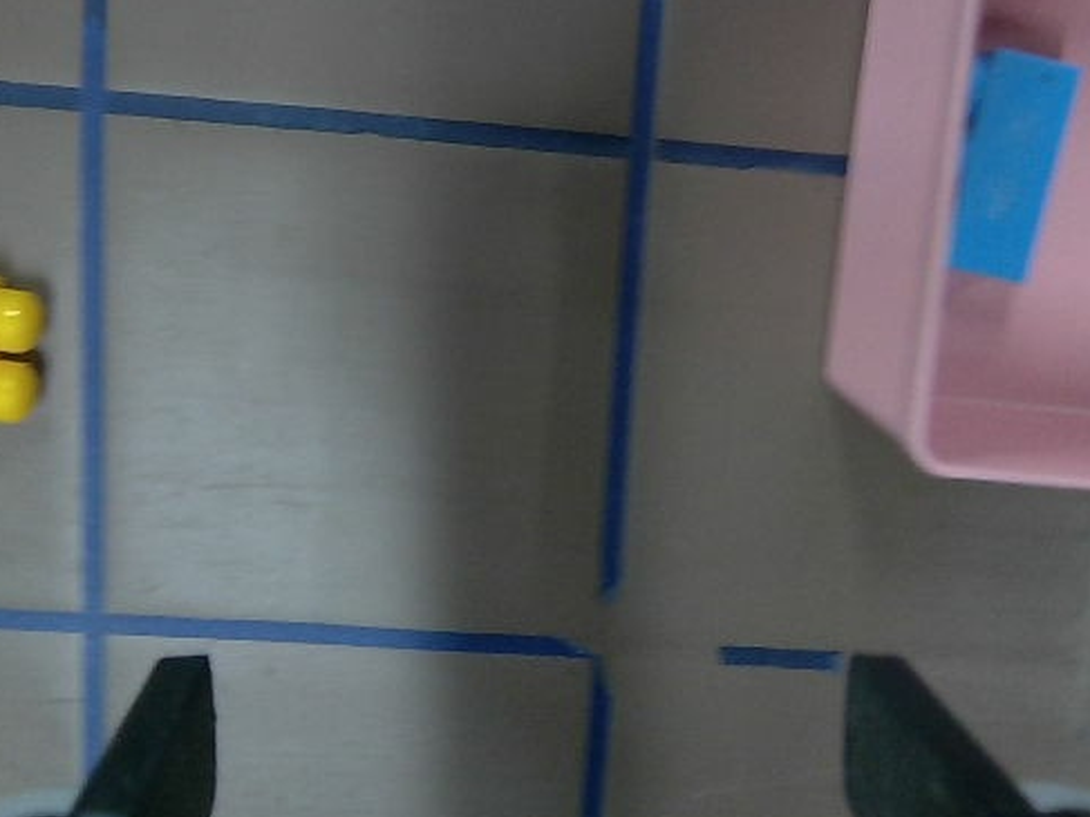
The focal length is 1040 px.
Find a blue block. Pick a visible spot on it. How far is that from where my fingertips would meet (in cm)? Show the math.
Where the fingertips would meet: pixel (536, 672), depth ≈ 16.0 cm
Blue block: pixel (1023, 92), depth ≈ 43.2 cm
Forward = object depth − fingertip depth = 43.2 − 16.0 = 27.2 cm
Right of the fingertips ≈ 22.4 cm
Down from the fingertips ≈ -14.4 cm
Distance = √(forward² + right² + down²) = √(27.2² + 22.4² + (-14.4)²) = 38.1 cm
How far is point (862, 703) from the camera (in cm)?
13.9
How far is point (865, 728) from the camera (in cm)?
13.9
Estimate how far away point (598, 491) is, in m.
0.479
